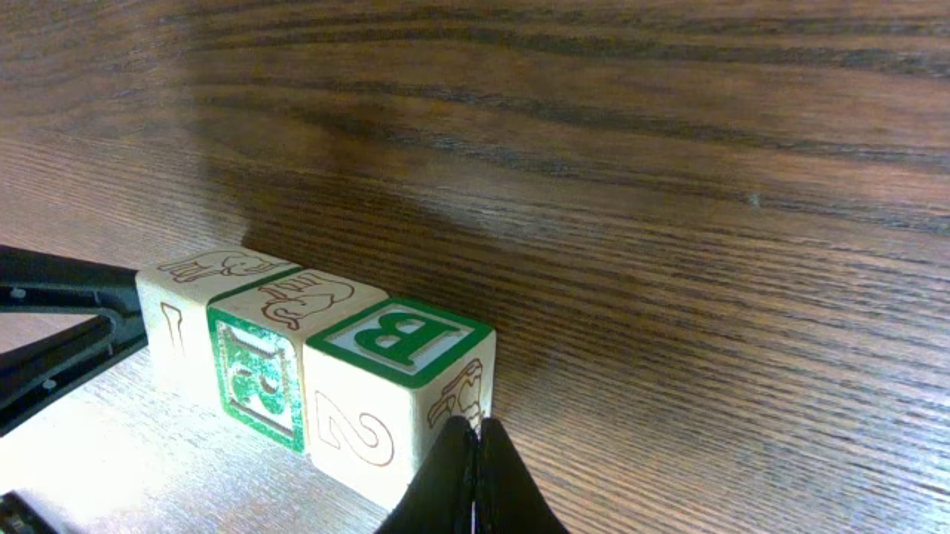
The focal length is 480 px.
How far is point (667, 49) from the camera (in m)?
0.076
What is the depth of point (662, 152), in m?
0.081
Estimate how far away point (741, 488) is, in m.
0.089
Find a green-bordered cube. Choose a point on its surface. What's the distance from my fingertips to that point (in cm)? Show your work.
Where the fingertips would meet: at (469, 442), depth ≈ 9.5 cm
Green-bordered cube: at (401, 362), depth ≈ 9.0 cm
Forward = object depth - fingertip depth = 9.0 - 9.5 = -0.5 cm
Right of the fingertips ≈ -1.3 cm
Down from the fingertips ≈ -1.7 cm
Straight-line distance = sqrt(forward^2 + right^2 + down^2) = sqrt((-0.5)^2 + (-1.3)^2 + (-1.7)^2) = 2.2 cm
